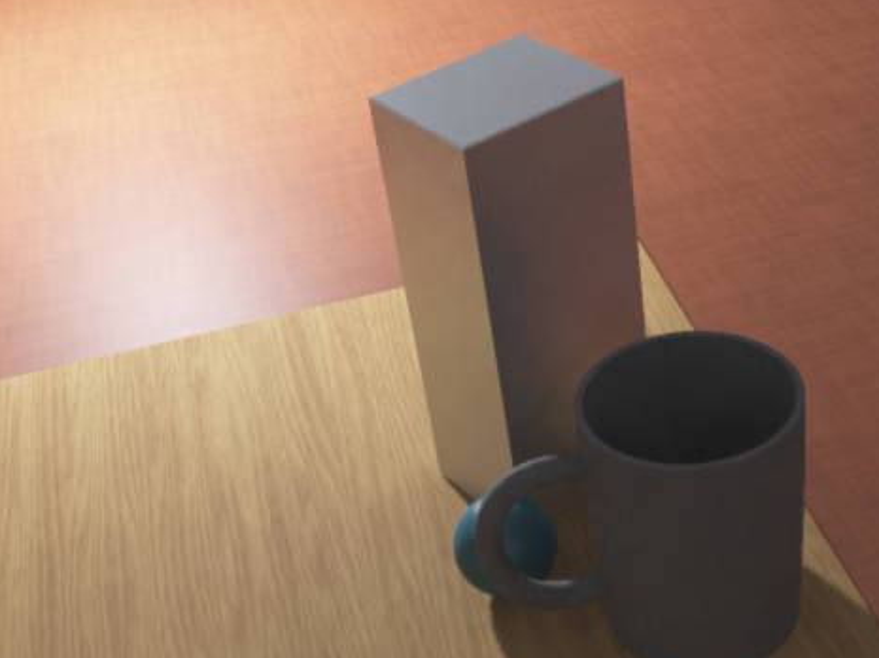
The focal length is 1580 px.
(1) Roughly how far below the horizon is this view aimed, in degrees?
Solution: 33
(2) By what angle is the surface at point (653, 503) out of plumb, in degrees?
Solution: 1
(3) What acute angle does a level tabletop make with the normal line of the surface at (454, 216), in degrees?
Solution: 0
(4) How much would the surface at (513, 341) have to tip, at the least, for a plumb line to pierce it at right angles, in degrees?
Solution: 90
